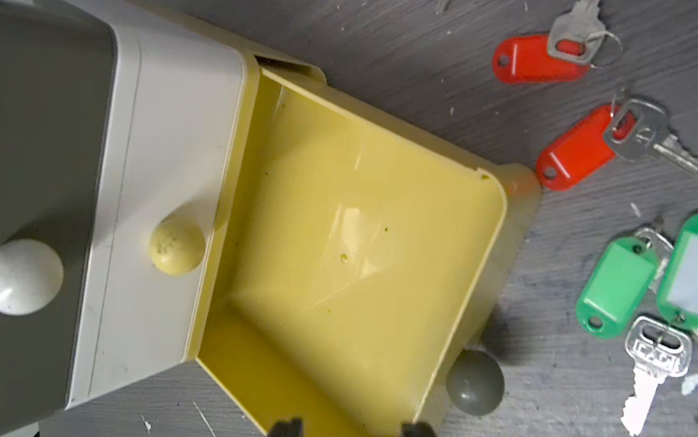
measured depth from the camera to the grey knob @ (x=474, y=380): 235 millimetres
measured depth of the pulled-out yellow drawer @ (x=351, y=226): 320 millimetres
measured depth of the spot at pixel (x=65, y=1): 228 millimetres
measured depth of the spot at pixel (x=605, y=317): 226 millimetres
